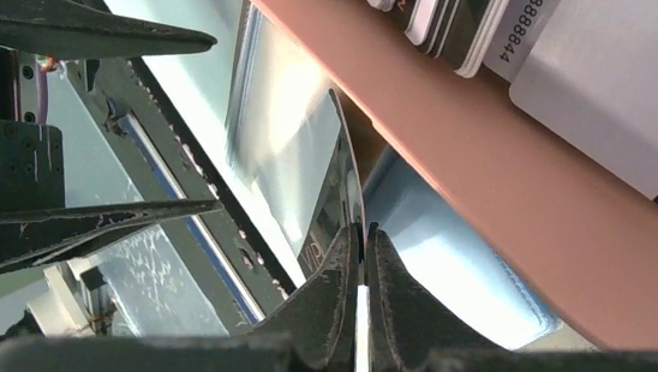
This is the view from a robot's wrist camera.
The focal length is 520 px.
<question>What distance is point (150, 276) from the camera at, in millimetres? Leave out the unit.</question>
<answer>504</answer>
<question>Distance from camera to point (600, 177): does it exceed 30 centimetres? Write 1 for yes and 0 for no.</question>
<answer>0</answer>
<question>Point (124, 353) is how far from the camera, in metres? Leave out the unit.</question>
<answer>0.033</answer>
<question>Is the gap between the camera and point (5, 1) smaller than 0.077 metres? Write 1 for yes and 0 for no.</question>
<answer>0</answer>
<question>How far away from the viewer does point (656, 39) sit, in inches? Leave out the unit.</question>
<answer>3.2</answer>
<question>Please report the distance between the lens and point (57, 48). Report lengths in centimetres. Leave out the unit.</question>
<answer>20.9</answer>
